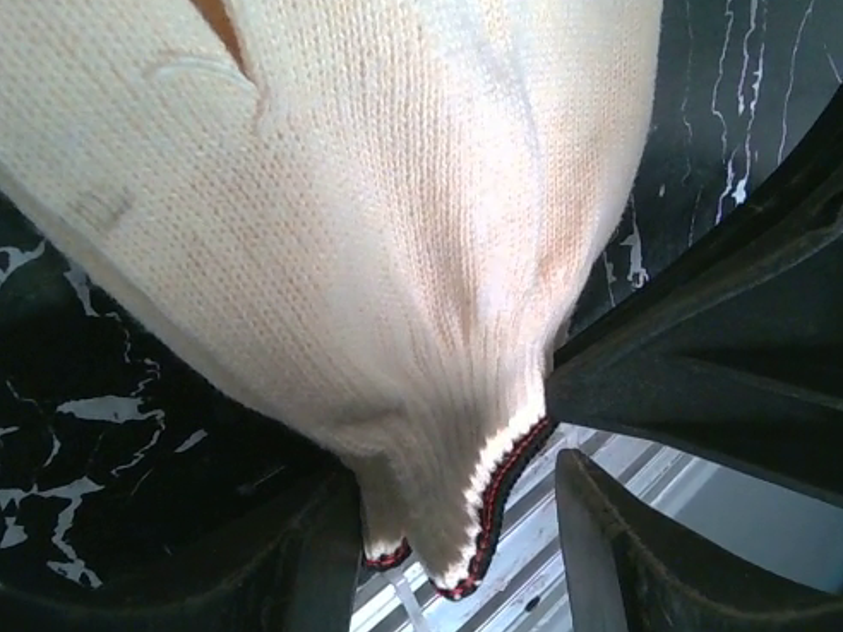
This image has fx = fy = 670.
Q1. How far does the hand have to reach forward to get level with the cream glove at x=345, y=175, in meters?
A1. Approx. 0.008 meters

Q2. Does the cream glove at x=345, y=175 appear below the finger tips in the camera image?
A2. No

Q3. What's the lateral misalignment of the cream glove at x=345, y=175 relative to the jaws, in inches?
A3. Left 0.7 inches

